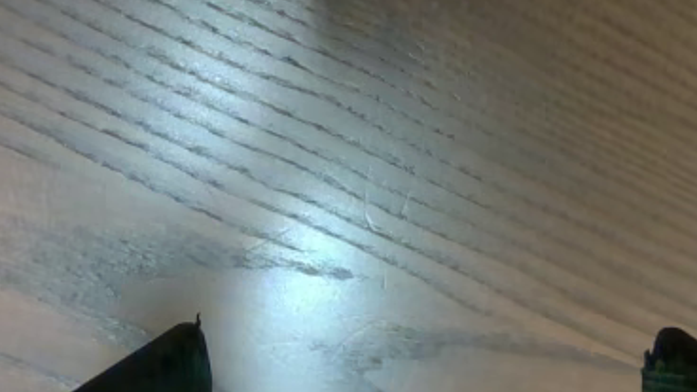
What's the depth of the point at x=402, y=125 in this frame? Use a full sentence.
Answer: From the lens, the point at x=402, y=125 is about 166 mm away.
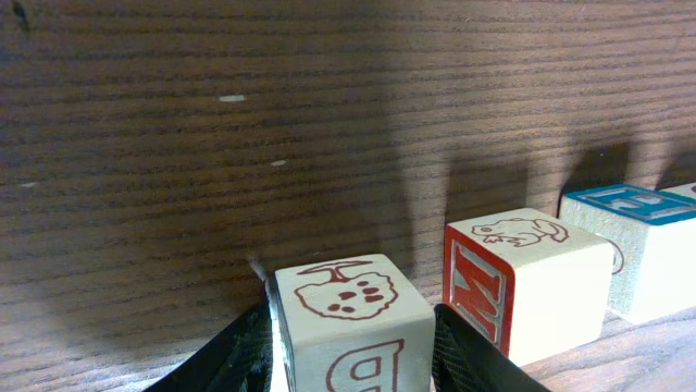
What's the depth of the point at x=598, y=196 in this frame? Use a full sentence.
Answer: From the lens, the point at x=598, y=196 is about 114 mm away.
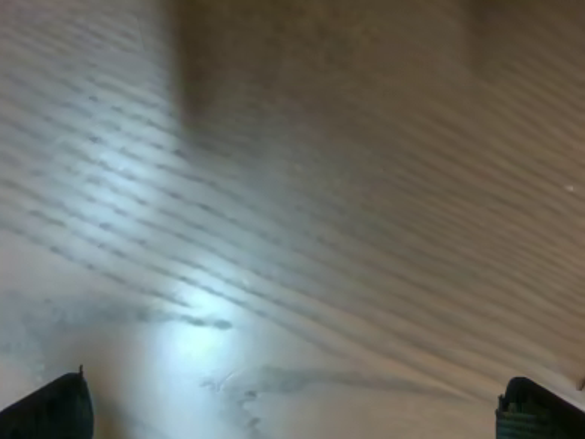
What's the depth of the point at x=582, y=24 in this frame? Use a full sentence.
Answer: From the lens, the point at x=582, y=24 is about 149 mm away.
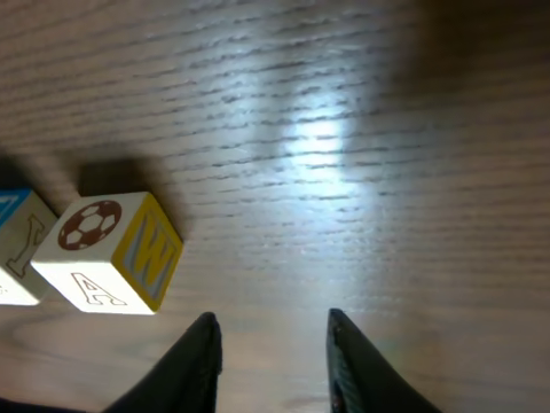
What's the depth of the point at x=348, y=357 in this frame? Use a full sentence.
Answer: From the lens, the point at x=348, y=357 is about 70 mm away.
